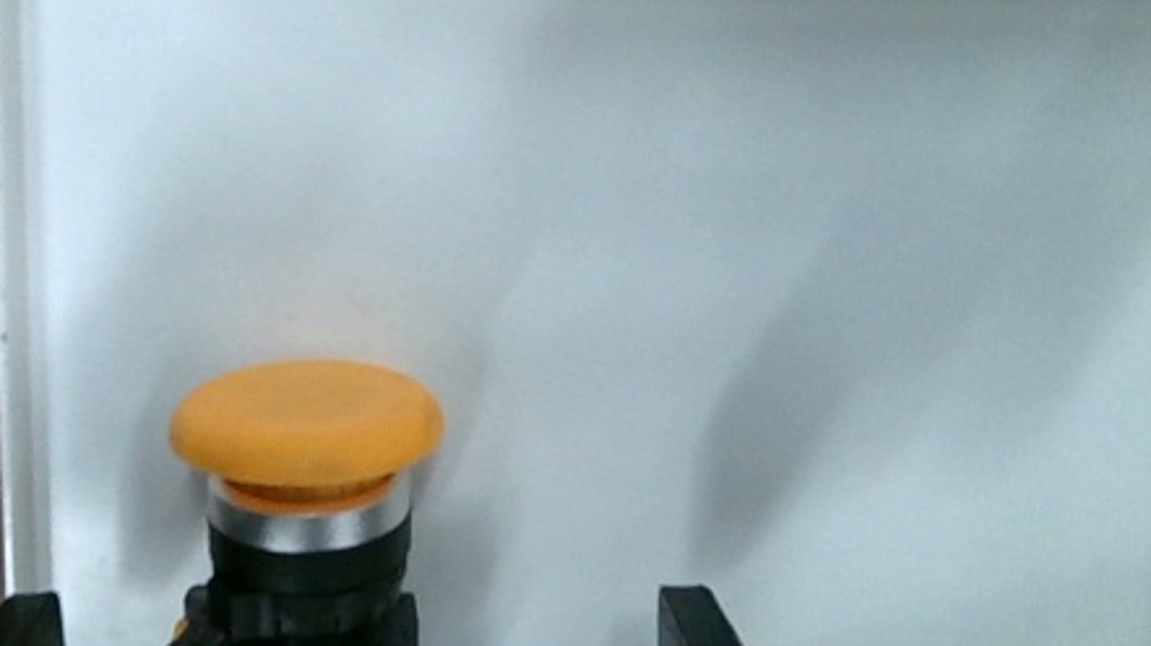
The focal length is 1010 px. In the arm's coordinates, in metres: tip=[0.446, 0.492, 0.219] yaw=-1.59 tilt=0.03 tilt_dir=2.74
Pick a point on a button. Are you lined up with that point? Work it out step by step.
Button: pixel (305, 589)
Going straight down, the gripper lands at: (363, 596)
Offset right in the picture ≈ -0.009 m
Offset up in the picture ≈ 0.003 m
Picture right, in the arm's axes = (cos(yaw), sin(yaw)) = (cos(-1.59), sin(-1.59)) = (-0.019, -1.000)
Picture up, in the arm's axes = (-sin(yaw), cos(yaw)) = (1.000, -0.019)
Move = offset right · picture right + offset up · picture up = -0.009 · (-0.019, -1.000) + 0.003 · (1.000, -0.019) = (0.003, 0.009) m
Target = tip + move = (0.446, 0.492) + (0.003, 0.009) = (0.449, 0.501) m
Length of the move = √(0.003² + 0.009²) = 0.009 m
Lined up (within 0.02 m)? 0.009 < 0.02, so yes
